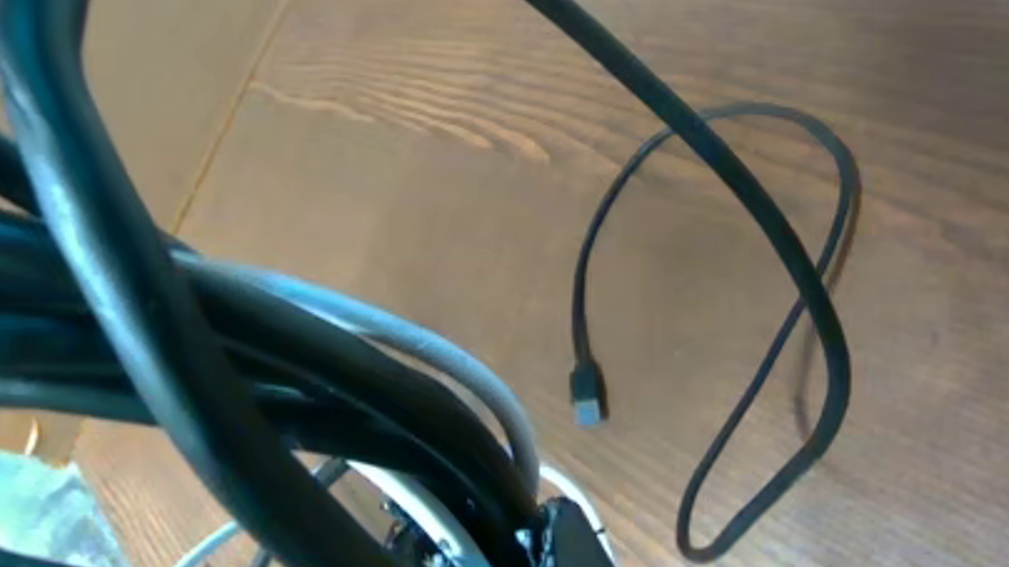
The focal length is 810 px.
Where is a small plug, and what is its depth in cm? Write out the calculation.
Position in the image: (588, 388)
Opposite edges: (582, 361), (594, 422)
Span in the image = sqrt((594 - 582)^2 + (422 - 361)^2) = 62 px
True span ≈ 3.4 cm
Depth = focal length * true span / span in the image = 810 * 3.4 / 62 = 44.4 cm
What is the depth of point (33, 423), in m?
0.889
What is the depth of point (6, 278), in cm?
7.4
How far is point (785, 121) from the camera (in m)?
0.411
